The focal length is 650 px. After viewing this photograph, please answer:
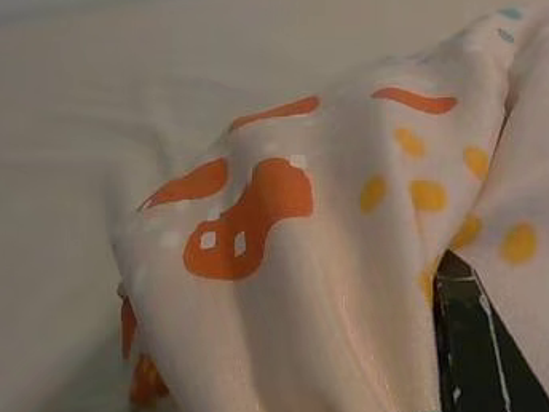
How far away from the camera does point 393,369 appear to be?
0.077 meters

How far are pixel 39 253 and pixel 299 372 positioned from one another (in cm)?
51.9

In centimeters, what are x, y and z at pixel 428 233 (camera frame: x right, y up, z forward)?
(2.4, -0.4, 9.8)

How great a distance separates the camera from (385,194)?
9.8 cm

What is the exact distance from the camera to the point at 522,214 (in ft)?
0.379

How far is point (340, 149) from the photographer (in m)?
0.112

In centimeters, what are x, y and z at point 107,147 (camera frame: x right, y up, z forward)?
(-15.4, 5.5, 63.8)

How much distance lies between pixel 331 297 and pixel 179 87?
0.640 m

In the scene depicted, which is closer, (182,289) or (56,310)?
(182,289)

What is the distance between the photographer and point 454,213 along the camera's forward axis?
0.345 feet

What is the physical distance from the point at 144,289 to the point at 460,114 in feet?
0.227

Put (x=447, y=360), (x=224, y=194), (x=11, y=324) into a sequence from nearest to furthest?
(x=447, y=360) < (x=224, y=194) < (x=11, y=324)

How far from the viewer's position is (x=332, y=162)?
0.363 ft

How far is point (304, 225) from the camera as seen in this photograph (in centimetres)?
9.5

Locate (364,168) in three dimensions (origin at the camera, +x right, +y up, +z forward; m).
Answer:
(0.015, 0.006, 0.105)

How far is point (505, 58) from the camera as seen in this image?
14.2cm

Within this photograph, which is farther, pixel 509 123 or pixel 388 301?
pixel 509 123

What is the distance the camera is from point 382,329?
3.20 inches

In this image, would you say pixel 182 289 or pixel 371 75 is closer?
pixel 182 289

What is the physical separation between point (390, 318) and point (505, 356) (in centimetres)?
1.5

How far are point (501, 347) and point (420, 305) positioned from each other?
0.011 m

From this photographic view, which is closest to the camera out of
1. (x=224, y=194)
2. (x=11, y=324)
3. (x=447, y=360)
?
(x=447, y=360)

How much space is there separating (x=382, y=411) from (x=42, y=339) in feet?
1.566
